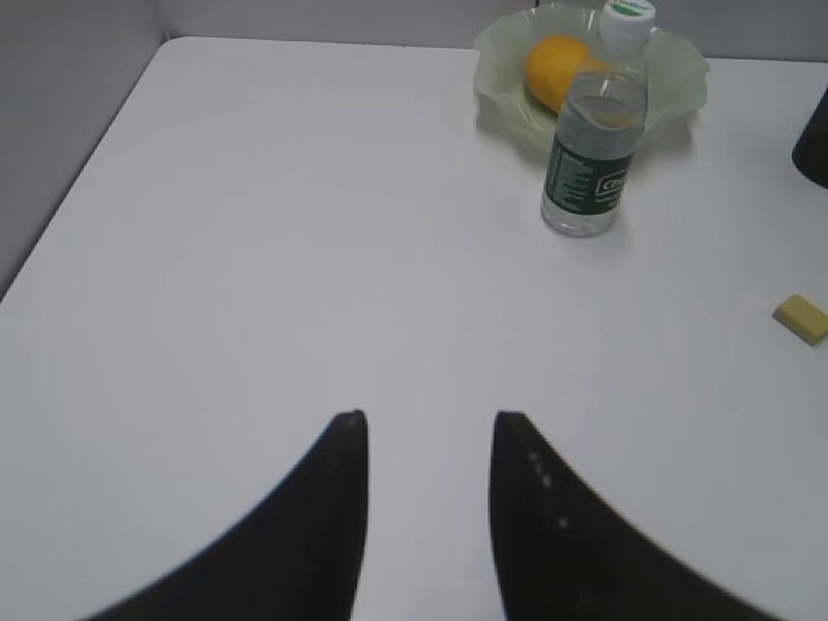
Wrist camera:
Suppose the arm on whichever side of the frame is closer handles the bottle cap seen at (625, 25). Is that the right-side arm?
Yes
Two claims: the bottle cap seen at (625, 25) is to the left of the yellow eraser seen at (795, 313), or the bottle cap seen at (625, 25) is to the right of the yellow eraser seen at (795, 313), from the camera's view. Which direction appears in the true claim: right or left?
Left
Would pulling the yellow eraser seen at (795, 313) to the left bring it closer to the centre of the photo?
Yes
